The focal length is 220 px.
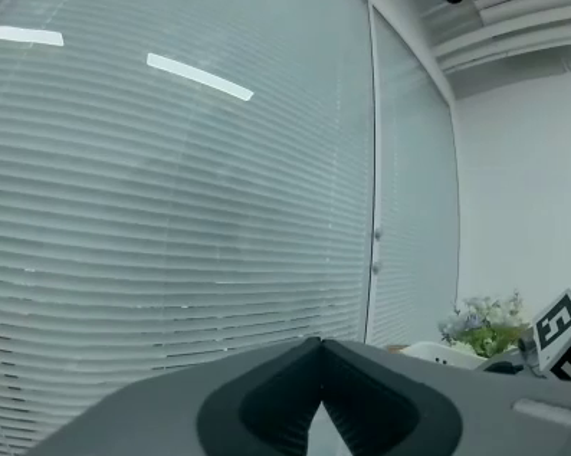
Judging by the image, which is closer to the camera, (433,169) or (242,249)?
(242,249)

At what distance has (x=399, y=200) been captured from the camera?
770mm

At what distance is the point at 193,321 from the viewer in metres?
0.366

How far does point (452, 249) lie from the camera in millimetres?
1162

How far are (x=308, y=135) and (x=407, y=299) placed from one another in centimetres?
74.3

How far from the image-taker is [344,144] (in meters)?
0.617

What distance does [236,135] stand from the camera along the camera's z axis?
0.434 metres

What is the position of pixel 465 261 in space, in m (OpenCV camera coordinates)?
(1.295, 0.238, 1.241)

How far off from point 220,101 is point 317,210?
0.334 metres

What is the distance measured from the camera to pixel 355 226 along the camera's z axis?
2.062ft

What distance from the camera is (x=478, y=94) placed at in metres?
1.357

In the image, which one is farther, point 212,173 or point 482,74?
point 482,74

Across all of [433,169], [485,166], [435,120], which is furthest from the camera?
[485,166]

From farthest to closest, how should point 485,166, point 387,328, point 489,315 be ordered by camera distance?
point 485,166 → point 387,328 → point 489,315

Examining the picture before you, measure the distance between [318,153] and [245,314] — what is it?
1.421ft

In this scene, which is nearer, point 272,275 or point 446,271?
point 272,275

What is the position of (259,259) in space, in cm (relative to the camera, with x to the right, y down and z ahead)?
(-5.4, 6.6, 45.0)

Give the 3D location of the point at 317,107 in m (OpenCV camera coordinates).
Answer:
(0.081, -0.341, 0.562)

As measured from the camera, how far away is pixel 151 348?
319 millimetres

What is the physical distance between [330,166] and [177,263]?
1.459 feet

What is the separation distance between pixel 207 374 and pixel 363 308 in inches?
25.42

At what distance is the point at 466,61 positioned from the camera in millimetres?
1169

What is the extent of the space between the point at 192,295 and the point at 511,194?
1.981m
